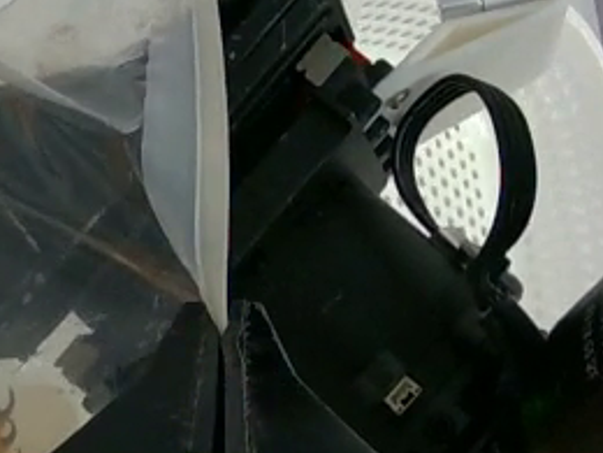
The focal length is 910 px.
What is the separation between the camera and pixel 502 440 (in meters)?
0.184

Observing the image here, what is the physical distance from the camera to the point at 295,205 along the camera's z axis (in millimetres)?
191

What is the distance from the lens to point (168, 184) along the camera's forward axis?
17.8cm

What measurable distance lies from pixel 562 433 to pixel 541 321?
41.1 cm

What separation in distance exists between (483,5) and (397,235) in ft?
0.174

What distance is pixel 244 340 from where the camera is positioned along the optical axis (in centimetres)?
12.4

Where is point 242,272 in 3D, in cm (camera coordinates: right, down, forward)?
(-1.3, 1.0, 19.0)

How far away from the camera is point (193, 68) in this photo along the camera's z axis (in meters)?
0.182

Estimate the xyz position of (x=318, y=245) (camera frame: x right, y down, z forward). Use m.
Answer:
(0.003, 0.004, 0.194)

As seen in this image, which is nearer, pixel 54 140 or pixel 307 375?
pixel 307 375

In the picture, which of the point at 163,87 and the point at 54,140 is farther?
the point at 54,140

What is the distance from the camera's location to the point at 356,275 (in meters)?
0.193

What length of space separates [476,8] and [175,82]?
68mm

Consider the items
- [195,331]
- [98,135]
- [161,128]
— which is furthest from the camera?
[98,135]

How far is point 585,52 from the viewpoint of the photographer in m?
0.537

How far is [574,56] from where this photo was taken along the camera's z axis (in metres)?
0.540

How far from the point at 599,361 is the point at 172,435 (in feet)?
0.313
